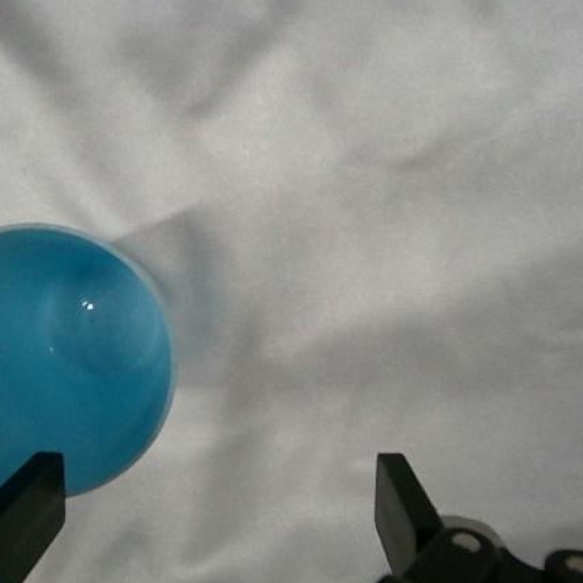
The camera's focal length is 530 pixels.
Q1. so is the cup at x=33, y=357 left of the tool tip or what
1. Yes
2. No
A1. 1

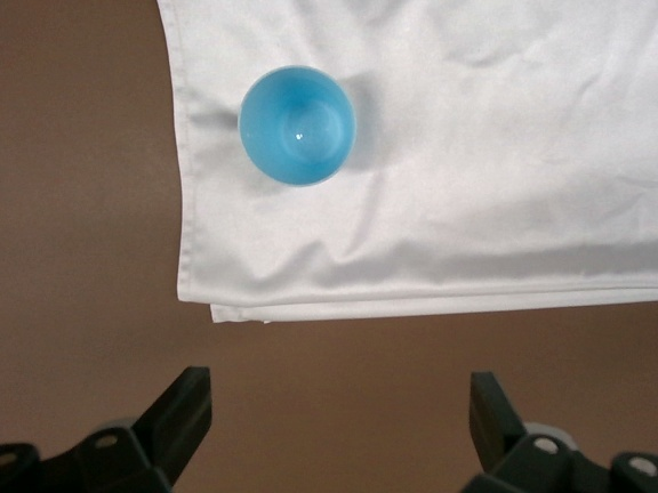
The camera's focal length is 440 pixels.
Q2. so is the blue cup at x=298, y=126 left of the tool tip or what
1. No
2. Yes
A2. 2

